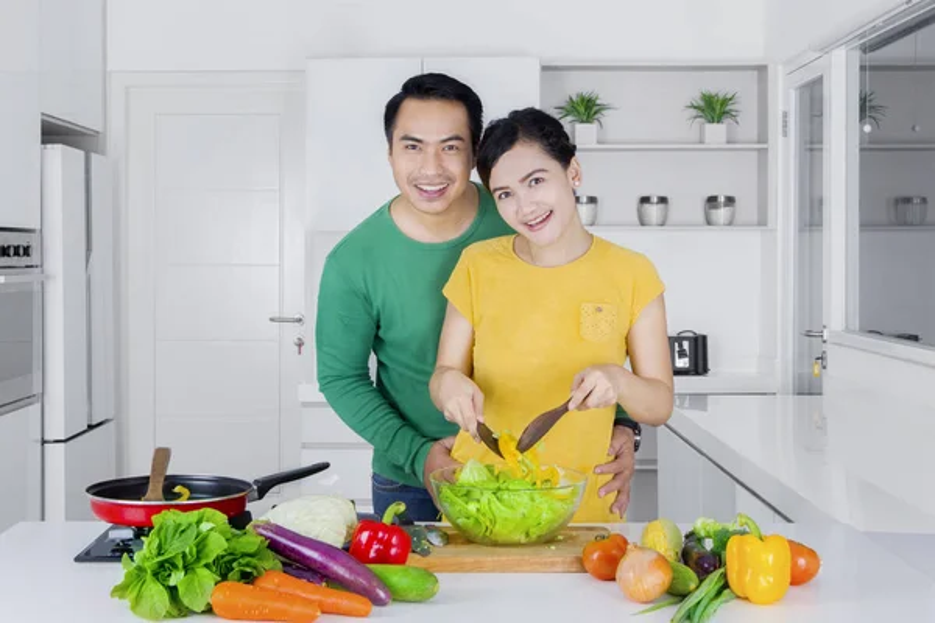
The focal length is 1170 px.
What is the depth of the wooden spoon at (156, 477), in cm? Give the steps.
Edges: (162, 447), (153, 501)
Real span across the view ≈ 8.6 cm
Span in the image = √((162 - 153)² + (501 - 447)²) = 55 px
Depth = focal length · real span / span in the image = 1170 · 8.6 / 55 = 182.9 cm
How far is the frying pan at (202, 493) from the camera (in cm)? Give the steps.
Edges: (85, 489), (320, 472)
Real span across the view ≈ 37.4 cm
Span in the image = √((320 - 85)² + (489 - 472)²) = 236 px
Depth = focal length · real span / span in the image = 1170 · 37.4 / 236 = 185.4 cm
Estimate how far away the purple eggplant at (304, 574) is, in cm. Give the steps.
Edges: (282, 565), (325, 582)
Real span across the view ≈ 6.3 cm
Span in the image = √((325 - 282)² + (582 - 565)²) = 46 px
Depth = focal length · real span / span in the image = 1170 · 6.3 / 46 = 160.2 cm
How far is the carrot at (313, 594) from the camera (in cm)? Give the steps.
Edges: (256, 578), (371, 612)
Real span across the view ≈ 15.5 cm
Span in the image = √((371 - 256)² + (612 - 578)²) = 120 px
Depth = focal length · real span / span in the image = 1170 · 15.5 / 120 = 151.1 cm
